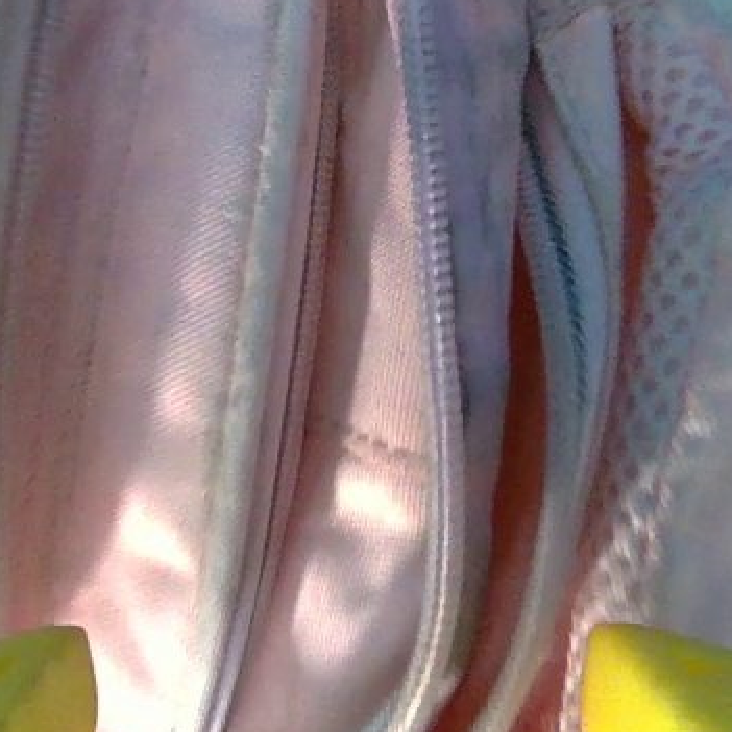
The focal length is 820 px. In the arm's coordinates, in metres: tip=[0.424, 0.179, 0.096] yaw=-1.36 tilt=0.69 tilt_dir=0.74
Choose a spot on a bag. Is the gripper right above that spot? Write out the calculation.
Bag: at (272, 272)
Where the gripper would land: (383, 639)
Gap right in the picture ≈ -0.010 m
Gap up in the picture ≈ 0.048 m
Picture right, in the arm's axes = (cos(yaw), sin(yaw)) = (cos(-1.36), sin(-1.36)) = (0.209, -0.978)
Picture up, in the arm's axes = (-sin(yaw), cos(yaw)) = (0.978, 0.209)
Move = gap right × picture right + gap up × picture up = -0.010 × (0.209, -0.978) + 0.048 × (0.978, 0.209) = (0.045, 0.020) m
New position = tip + move = (0.424, 0.179) + (0.045, 0.020) = (0.469, 0.199) m
Distance to move = √(0.045² + 0.020²) = 0.049 m
Lined up (within 0.02 m)? 0.049 ≥ 0.02, so no
